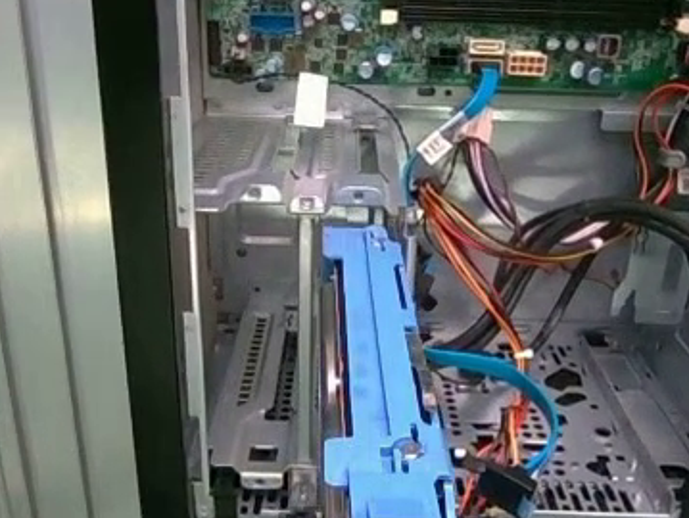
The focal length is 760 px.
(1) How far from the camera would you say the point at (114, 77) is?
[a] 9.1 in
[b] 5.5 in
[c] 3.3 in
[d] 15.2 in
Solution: [a]
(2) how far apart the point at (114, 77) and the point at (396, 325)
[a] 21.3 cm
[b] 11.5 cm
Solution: [b]
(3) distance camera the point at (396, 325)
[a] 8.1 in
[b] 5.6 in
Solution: [a]
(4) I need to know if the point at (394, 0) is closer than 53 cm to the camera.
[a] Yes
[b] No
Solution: [a]
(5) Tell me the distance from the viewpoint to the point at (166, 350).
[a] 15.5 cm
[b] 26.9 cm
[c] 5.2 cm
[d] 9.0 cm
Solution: [b]
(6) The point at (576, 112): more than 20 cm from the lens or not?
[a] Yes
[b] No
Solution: [a]
